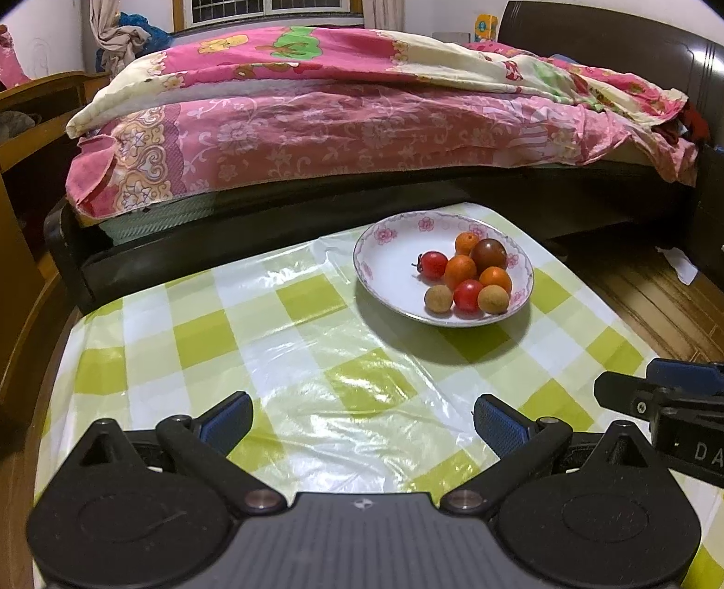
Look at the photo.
> Does the photo show a pink floral quilt? (Y/N)
Y
> How much distance lies between the spot at pixel <321, 80> and the green checked cloth seen at <286, 346>, point to point in cm?
approx 31.3 cm
